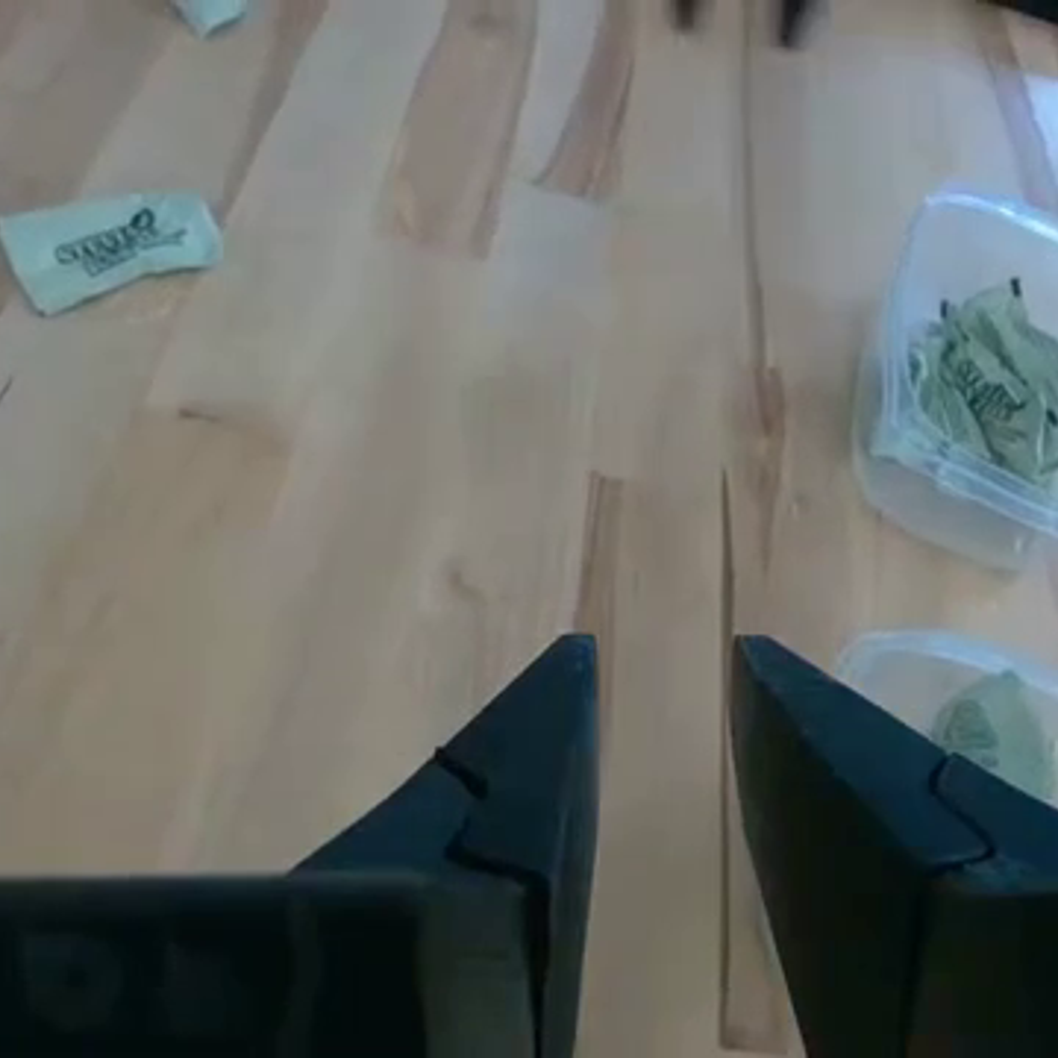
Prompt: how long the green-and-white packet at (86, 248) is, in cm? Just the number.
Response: 6.0

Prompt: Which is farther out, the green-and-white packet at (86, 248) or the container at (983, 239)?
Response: container

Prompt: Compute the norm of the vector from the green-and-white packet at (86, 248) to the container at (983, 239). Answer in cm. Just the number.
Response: 30.7

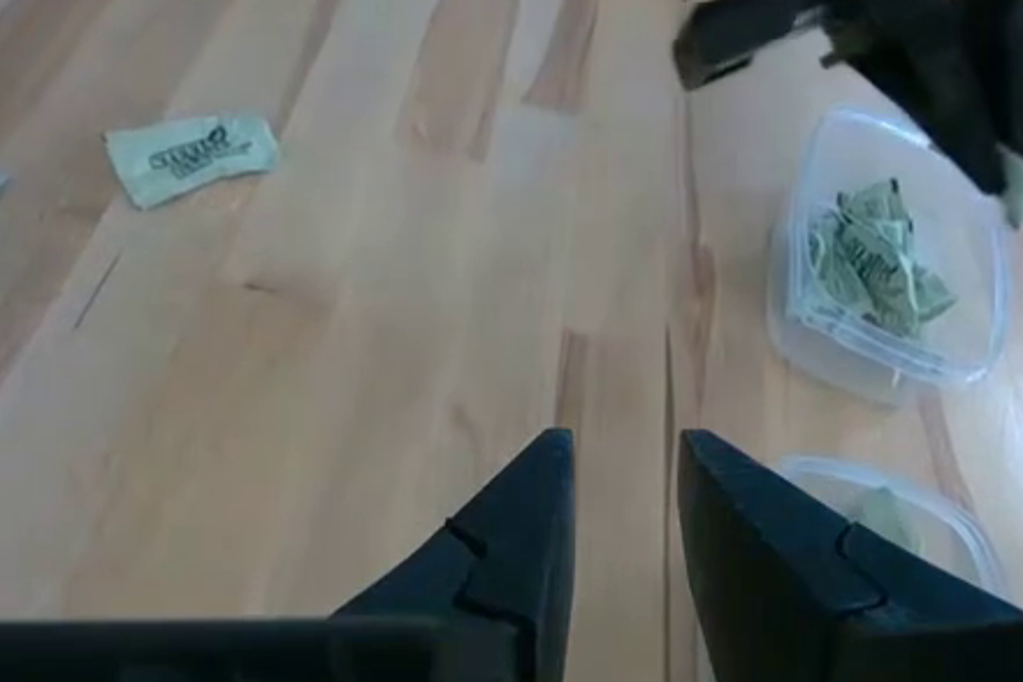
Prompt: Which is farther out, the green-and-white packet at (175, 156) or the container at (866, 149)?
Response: container

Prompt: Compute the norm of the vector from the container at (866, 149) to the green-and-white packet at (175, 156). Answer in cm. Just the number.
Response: 30.6

